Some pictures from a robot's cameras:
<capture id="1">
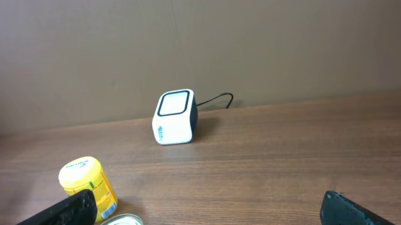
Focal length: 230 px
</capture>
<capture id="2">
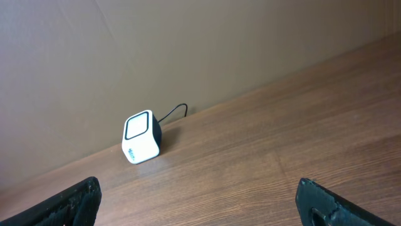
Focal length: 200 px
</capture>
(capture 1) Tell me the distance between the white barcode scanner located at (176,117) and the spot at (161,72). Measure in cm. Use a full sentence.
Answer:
The distance from the white barcode scanner located at (176,117) to the spot at (161,72) is 20.4 cm.
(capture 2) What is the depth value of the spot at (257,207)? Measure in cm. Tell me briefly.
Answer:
The spot at (257,207) sits 28.1 cm from the camera.
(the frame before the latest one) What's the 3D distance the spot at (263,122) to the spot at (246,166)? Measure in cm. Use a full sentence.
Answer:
The direct distance between the spot at (263,122) and the spot at (246,166) works out to 15.9 cm.
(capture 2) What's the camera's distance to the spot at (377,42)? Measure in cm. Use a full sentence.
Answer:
The distance between the lens and the spot at (377,42) is 53.8 cm.
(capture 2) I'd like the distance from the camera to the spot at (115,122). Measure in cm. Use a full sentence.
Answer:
The image puts the spot at (115,122) at a depth of 68.5 cm.
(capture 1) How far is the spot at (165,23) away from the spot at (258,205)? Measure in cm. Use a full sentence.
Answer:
The straight-line distance between the spot at (165,23) and the spot at (258,205) is 48.7 cm.
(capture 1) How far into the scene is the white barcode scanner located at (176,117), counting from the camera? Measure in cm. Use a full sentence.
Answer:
In camera coordinates, the white barcode scanner located at (176,117) has a depth of 51.7 cm.
